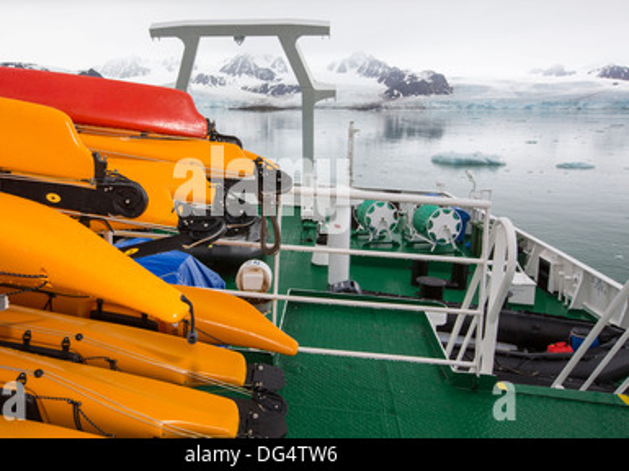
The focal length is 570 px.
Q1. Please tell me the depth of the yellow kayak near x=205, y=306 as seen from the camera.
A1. 2.54 m

